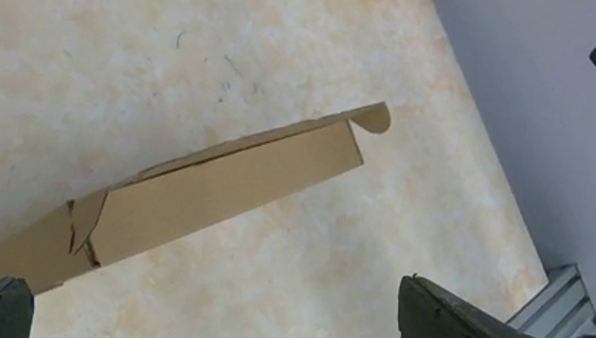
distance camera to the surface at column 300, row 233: 0.536 m.
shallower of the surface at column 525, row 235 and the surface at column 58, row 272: The surface at column 58, row 272.
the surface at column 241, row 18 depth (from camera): 0.567 m.
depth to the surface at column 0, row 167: 0.370 m.
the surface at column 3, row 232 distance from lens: 0.358 m.
